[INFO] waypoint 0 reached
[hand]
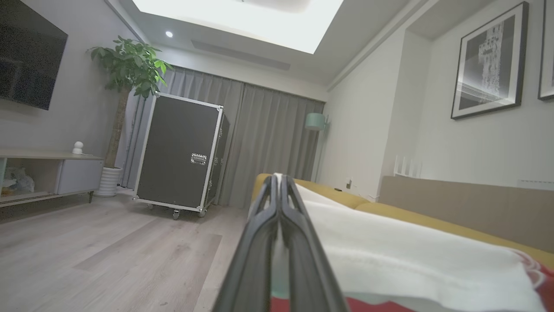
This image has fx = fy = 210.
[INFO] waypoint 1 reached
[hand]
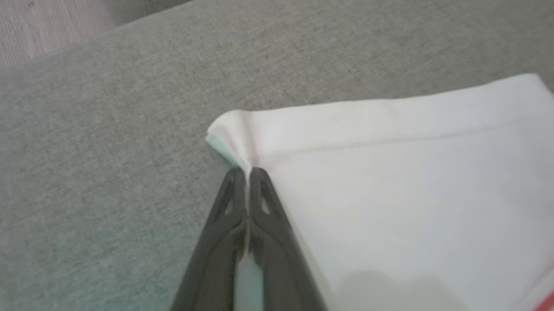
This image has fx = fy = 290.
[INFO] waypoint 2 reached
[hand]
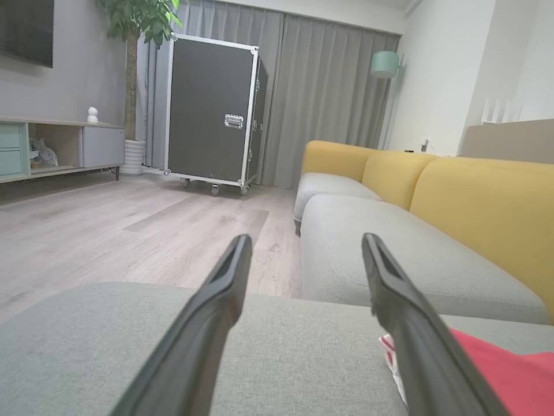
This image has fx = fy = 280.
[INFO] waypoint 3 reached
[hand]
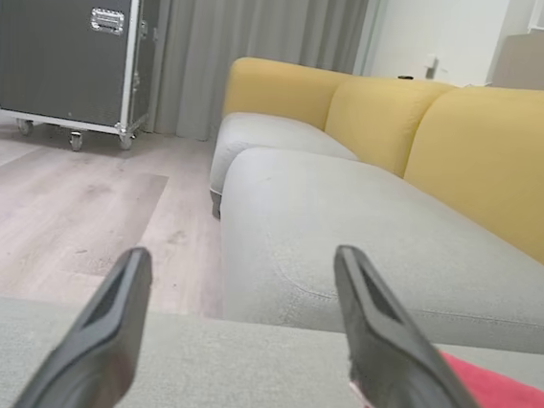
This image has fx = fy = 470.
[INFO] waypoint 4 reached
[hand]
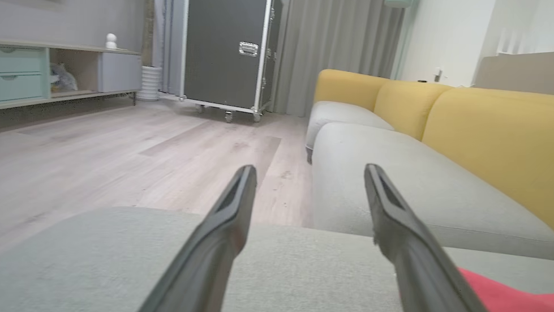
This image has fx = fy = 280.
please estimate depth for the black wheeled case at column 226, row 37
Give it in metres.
2.43 m

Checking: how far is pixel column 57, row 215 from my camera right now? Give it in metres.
0.98 m

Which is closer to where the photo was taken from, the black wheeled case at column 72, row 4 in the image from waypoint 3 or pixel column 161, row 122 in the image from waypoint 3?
the black wheeled case at column 72, row 4 in the image from waypoint 3

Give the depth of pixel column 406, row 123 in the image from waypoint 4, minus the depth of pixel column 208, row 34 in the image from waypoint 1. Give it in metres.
1.62 m

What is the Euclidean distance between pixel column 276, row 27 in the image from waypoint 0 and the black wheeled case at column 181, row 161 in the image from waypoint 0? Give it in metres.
1.80 m

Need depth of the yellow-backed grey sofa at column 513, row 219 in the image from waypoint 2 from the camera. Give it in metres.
0.81 m

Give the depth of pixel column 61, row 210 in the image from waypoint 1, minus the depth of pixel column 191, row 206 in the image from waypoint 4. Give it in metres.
-1.06 m

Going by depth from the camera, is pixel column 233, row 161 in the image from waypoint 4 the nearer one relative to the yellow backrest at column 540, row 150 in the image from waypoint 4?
no

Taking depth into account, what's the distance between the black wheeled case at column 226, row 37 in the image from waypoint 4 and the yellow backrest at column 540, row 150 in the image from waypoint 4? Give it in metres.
2.33 m

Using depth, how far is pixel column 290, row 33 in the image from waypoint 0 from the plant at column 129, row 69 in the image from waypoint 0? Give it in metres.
1.92 m

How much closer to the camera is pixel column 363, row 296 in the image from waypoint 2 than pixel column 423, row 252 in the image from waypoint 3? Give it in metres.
0.17 m

